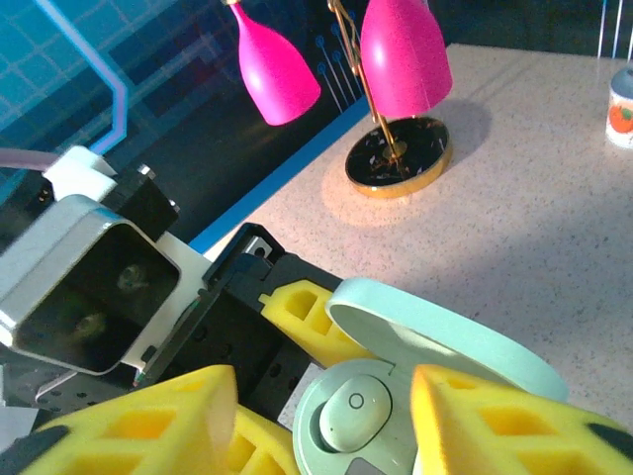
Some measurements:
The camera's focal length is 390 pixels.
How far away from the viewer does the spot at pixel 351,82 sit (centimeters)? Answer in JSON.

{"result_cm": 73.9}

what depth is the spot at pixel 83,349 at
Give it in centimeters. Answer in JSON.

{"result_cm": 10.8}

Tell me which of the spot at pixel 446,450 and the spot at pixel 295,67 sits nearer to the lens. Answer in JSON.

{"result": "spot at pixel 446,450"}

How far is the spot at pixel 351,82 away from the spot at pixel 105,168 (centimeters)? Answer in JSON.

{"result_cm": 68.2}

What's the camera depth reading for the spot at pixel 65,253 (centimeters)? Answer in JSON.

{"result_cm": 9.8}

